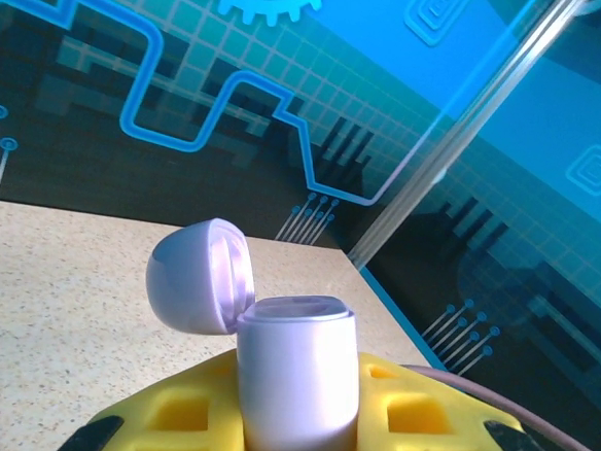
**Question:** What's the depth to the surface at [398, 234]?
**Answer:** About 99.7 centimeters.

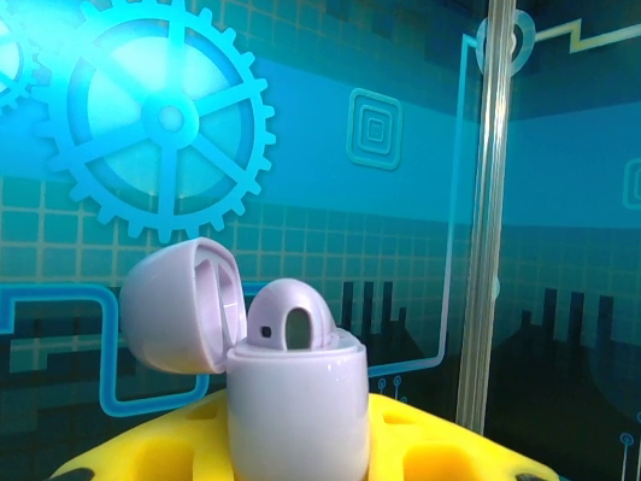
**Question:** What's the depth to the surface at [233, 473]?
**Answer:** About 6.1 centimeters.

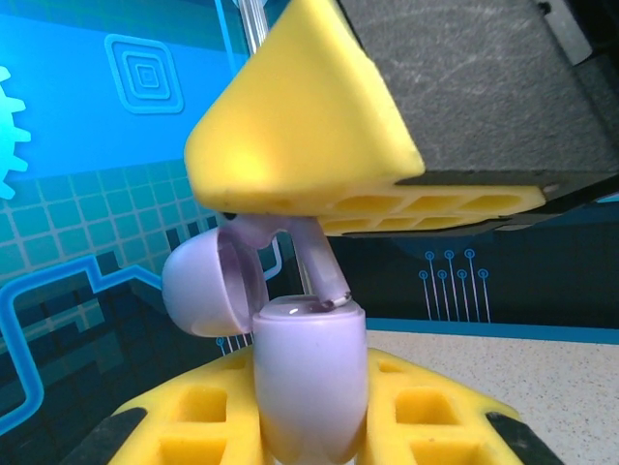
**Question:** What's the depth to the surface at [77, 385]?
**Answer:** About 46.3 centimeters.

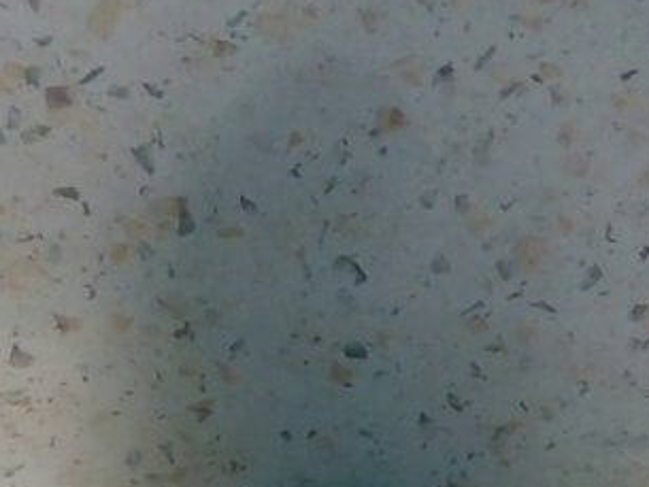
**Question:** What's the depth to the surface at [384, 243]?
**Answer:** About 10.6 centimeters.

